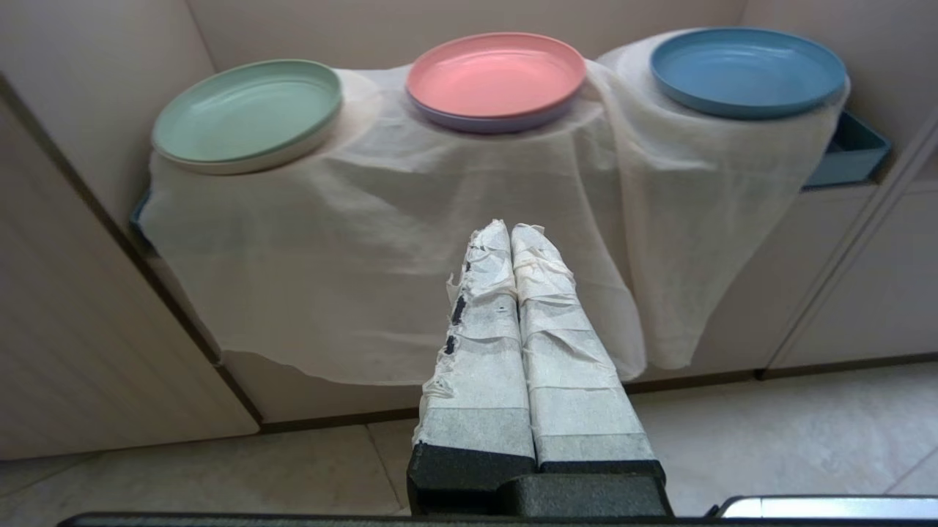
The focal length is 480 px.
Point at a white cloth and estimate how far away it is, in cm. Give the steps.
Position in the image: (311, 247)
Edges: (145, 232), (621, 219)
Size in pixels = sqrt((621 - 145)^2 + (232 - 219)^2) = 476 px
True size ≈ 49.0 cm
Distance = focal length * true size / size in pixels = 480 * 49.0 / 476 = 49.4 cm
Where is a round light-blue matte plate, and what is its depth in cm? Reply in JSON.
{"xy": [737, 72], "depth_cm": 55.4}
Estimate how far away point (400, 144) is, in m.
0.487
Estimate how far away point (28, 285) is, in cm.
51.3
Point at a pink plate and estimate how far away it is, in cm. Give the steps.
Position in the image: (489, 75)
Edges: (409, 75), (584, 75)
Size in pixels = 584 - 409 = 175 px
True size ≈ 19.6 cm
Distance = focal length * true size / size in pixels = 480 * 19.6 / 175 = 53.8 cm
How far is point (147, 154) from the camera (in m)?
0.526
